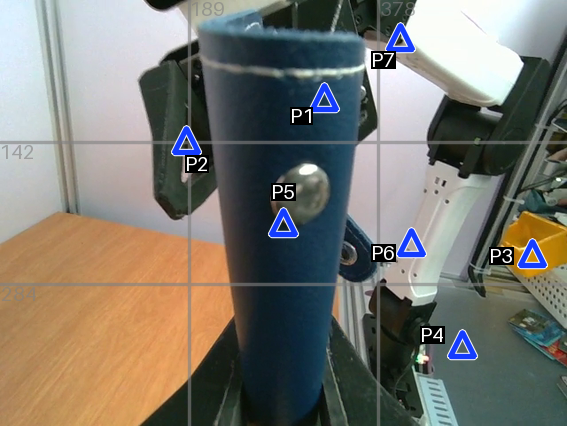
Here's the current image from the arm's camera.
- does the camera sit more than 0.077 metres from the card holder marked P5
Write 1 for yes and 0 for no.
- 0
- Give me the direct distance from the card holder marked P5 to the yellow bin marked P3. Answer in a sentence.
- As the crow flies, the card holder marked P5 to the yellow bin marked P3 is 0.876 metres.
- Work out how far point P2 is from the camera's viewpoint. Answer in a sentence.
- Looking through the camera, point P2 is about 0.184 metres away.
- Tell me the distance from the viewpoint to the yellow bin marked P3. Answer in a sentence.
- Judging by eye, the yellow bin marked P3 is 0.729 metres from the camera.
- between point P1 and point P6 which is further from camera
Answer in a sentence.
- Of point P1 and point P6, the one farther from the camera is point P6.
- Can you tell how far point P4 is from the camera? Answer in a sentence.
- Point P4 sits 0.632 metres from the camera.
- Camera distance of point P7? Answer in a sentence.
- The depth of point P7 is 0.272 metres.
